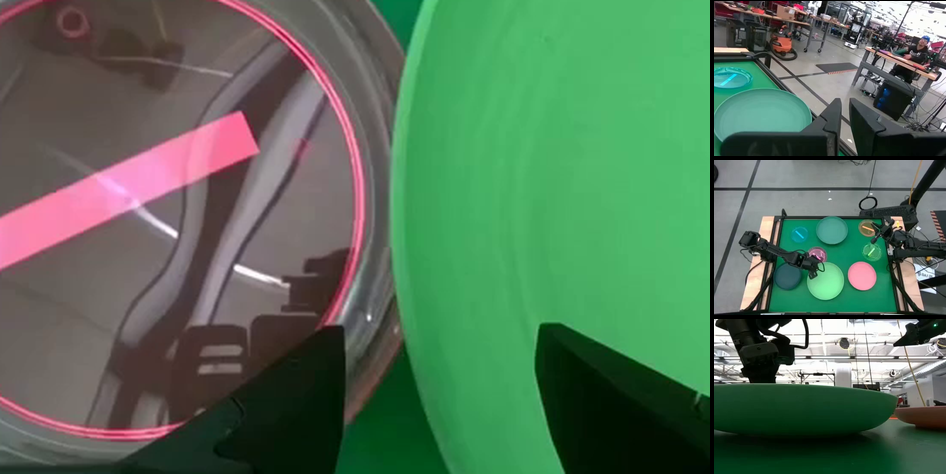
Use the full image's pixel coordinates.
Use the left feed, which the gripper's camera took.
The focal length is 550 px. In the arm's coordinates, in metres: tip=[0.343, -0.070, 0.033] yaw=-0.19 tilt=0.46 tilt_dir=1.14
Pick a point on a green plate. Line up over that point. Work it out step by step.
Green plate: at (656, 170)
Spot straight below the gripper: (426, 350)
Error right in the image ≈ 0.062 m
Error up in the image ≈ 0.043 m
Image right, in the arm's axes = (cos(yaw), sin(yaw)) = (cos(-0.19), sin(-0.19)) = (0.982, -0.189)
Image up, in the arm's axes = (-sin(yaw), cos(yaw)) = (0.189, 0.982)
Move = error right · image right + error up · image up = 0.062 · (0.982, -0.189) + 0.043 · (0.189, 0.982) = (0.069, 0.031) m
Target = tip + move = (0.343, -0.070) + (0.069, 0.031) = (0.412, -0.039) m
Distance to move = √(0.069² + 0.031²) = 0.076 m
Already lined up (within 0.02 m)? 0.076 ≥ 0.02, so no
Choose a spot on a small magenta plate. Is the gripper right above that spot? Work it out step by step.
Small magenta plate: at (113, 203)
Spot straight below the gripper: (426, 350)
Error right in the image ≈ -0.075 m
Error up in the image ≈ 0.035 m
Image right, in the arm's axes = (cos(yaw), sin(yaw)) = (cos(-0.19), sin(-0.19)) = (0.982, -0.189)
Image up, in the arm's axes = (-sin(yaw), cos(yaw)) = (0.189, 0.982)
Move = error right · image right + error up · image up = -0.075 · (0.982, -0.189) + 0.035 · (0.189, 0.982) = (-0.067, 0.049) m
Target = tip + move = (0.343, -0.070) + (-0.067, 0.049) = (0.276, -0.021) m
Distance to move = √((-0.067)² + 0.049²) = 0.083 m
Lined up (within 0.02 m)? 0.083 ≥ 0.02, so no
